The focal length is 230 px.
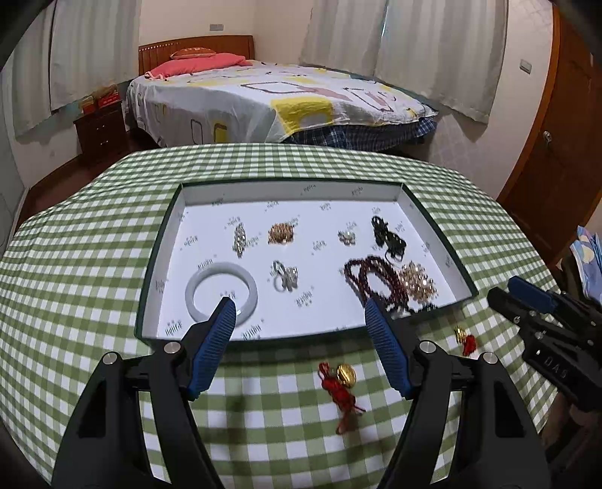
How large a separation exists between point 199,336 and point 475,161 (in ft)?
6.148

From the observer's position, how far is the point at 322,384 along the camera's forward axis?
160mm

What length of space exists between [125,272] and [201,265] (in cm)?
9.8

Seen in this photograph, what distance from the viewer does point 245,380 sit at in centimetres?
15.8

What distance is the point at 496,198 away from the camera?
1255 millimetres

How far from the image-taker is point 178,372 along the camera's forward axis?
0.061 metres

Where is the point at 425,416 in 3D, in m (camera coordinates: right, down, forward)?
(0.034, 0.047, 0.043)

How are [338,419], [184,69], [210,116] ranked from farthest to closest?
1. [184,69]
2. [210,116]
3. [338,419]

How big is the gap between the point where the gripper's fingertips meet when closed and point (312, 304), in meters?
0.087

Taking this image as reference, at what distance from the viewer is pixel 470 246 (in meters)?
0.303

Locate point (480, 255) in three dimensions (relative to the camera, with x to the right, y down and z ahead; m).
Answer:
(0.289, 0.021, 0.293)

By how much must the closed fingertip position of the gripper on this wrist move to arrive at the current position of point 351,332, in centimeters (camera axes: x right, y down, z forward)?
(4.0, 3.7, 4.2)

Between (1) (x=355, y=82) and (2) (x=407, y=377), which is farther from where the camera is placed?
(1) (x=355, y=82)

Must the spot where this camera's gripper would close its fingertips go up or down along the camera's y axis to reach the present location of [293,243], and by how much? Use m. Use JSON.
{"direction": "up", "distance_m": 0.034}

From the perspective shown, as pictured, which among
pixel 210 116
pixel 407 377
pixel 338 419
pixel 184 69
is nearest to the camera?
pixel 407 377

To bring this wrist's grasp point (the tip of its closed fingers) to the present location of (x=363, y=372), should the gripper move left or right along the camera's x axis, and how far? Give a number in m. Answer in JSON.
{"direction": "right", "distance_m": 0.053}

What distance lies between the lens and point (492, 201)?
1.460 feet

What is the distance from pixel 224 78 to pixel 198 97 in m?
0.326

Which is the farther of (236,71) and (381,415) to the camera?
(236,71)

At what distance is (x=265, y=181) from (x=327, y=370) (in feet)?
0.775

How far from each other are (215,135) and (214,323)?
732 mm

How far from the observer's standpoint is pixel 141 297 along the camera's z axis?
156 mm

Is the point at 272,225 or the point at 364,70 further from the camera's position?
the point at 364,70

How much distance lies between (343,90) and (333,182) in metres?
0.798

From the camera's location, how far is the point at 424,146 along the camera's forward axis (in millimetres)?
1500

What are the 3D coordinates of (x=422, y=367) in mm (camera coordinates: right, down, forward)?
(43, 44, 66)

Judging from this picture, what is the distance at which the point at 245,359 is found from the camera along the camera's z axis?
17.1 centimetres
